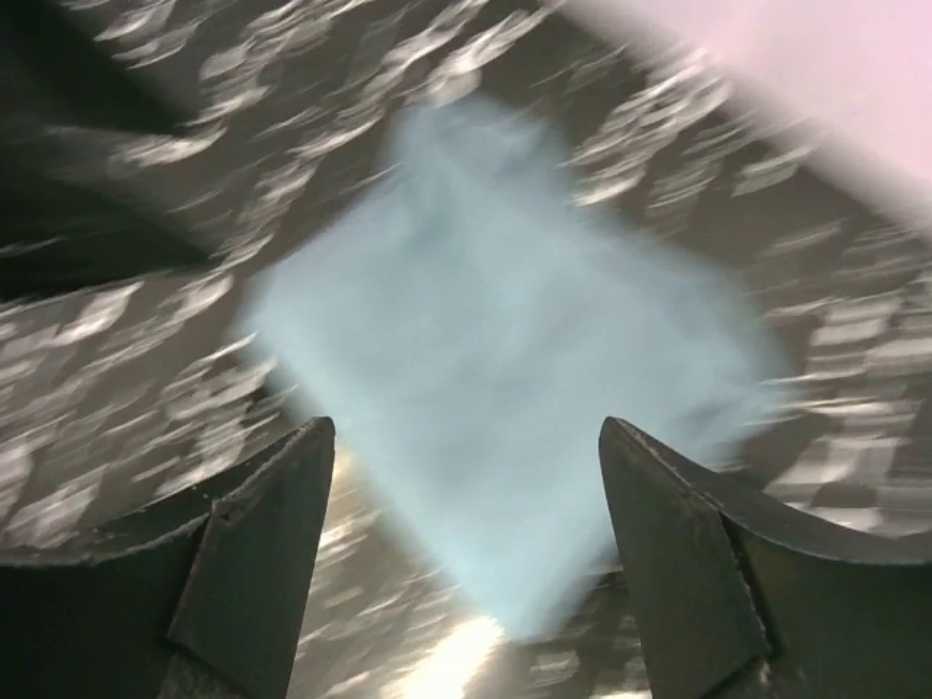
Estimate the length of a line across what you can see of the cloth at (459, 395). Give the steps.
Physical size ≈ 23.3 cm
Edges: (370, 487), (622, 228)
Apparent size = √((622 − 370)² + (487 − 228)²) = 361 px
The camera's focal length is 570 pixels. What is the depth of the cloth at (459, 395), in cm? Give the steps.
Depth = focal length × physical size ÷ apparent size = 570 × 23.3 ÷ 361 = 36.8 cm
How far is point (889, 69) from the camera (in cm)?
29.3
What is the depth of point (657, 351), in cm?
35.3
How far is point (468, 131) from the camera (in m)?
0.402
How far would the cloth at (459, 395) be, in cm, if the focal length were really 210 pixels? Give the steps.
Depth = focal length × physical size ÷ apparent size = 210 × 23.3 ÷ 361 = 13.6 cm
